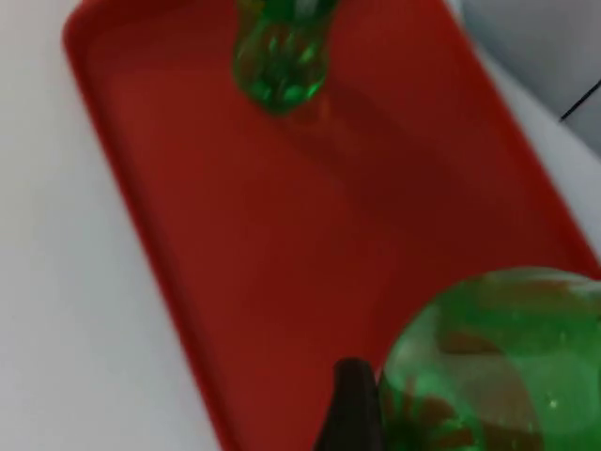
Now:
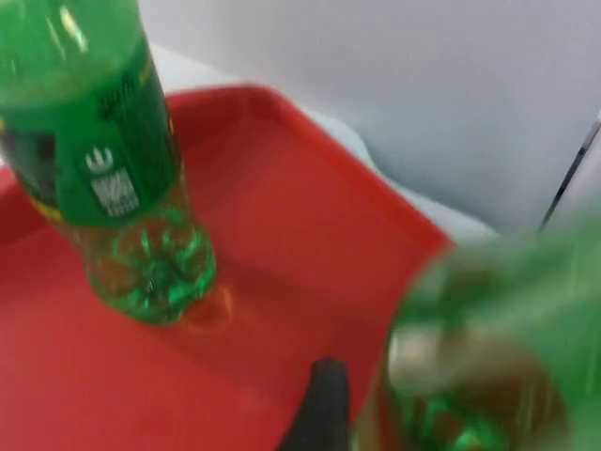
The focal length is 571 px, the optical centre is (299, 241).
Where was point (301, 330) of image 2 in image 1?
[376, 146]
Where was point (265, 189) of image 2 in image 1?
[369, 26]
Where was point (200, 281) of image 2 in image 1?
[311, 90]
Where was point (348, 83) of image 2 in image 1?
out of view
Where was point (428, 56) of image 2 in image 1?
out of view
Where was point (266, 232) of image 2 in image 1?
[363, 64]
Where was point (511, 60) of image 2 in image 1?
out of view
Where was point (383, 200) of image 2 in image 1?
[463, 61]
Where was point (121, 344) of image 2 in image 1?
[244, 122]
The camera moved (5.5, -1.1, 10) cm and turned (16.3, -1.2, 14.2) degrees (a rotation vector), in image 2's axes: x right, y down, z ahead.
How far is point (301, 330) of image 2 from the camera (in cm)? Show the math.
Same point in image 1: (376, 146)
Lens distortion: small
With the camera's turn undone = (376, 146) rotated by (-16.3, 1.2, -14.2) degrees = (382, 291)
Parallax in x = 382 - 301 = 81 px
Pixels from centre = 382 - 299 = 83 px
Depth = (focal length · move right - pixels from centre · move ahead) / parallax = (571 · 5.5 - 83 · 10) / 81 = (3140.5 - 830) / 81 = 2310.5 / 81 = 28.5 cm
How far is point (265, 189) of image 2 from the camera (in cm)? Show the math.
Same point in image 1: (369, 26)
Lens distortion: small
With the camera's turn undone = (369, 26) rotated by (-16.3, 1.2, -14.2) degrees = (344, 185)
Parallax in x = 344 - 265 = 79 px
Pixels from centre = 344 - 299 = 45 px
Depth = (focal length · move right - pixels from centre · move ahead) / parallax = (571 · 5.5 - 45 · 10) / 79 = (3140.5 - 450) / 79 = 2690.5 / 79 = 34.1 cm
